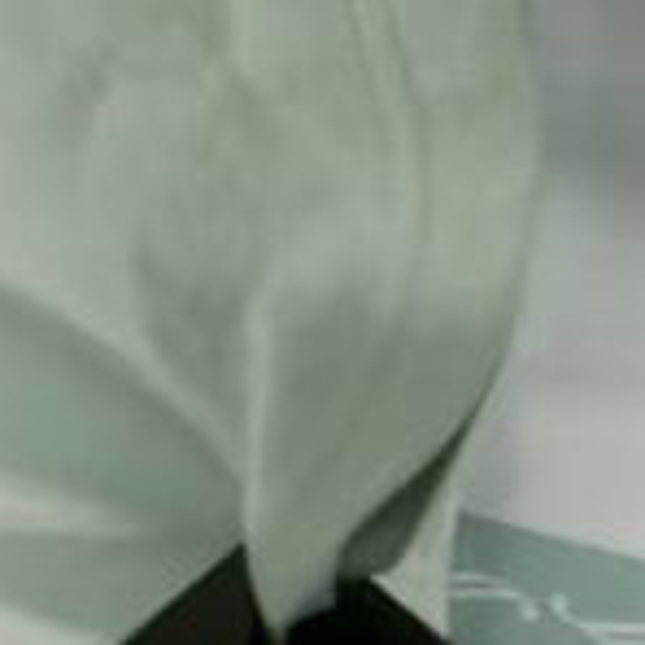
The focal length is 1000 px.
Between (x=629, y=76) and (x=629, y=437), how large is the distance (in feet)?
0.20

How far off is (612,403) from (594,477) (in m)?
0.02

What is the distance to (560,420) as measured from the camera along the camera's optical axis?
0.563ft

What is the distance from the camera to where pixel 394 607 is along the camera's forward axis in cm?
15.6

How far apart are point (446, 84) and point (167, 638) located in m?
0.09

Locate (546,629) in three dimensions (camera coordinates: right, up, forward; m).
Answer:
(0.045, -0.061, 0.199)

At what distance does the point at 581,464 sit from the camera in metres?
0.17

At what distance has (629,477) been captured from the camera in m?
0.17

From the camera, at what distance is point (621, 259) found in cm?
15.2

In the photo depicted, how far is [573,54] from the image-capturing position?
0.454 ft

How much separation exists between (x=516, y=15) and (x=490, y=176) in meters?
0.02

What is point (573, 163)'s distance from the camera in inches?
5.76

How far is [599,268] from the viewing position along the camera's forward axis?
154 mm

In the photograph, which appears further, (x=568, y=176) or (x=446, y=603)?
(x=446, y=603)

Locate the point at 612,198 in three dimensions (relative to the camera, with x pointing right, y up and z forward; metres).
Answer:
(0.042, 0.018, 0.147)

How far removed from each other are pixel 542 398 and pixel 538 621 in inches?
2.15

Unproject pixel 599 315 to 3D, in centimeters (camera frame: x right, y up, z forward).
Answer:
(4.3, 0.1, 15.8)

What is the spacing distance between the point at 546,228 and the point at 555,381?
0.093 feet

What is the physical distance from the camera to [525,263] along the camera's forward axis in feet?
0.52

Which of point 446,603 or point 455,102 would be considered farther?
point 446,603
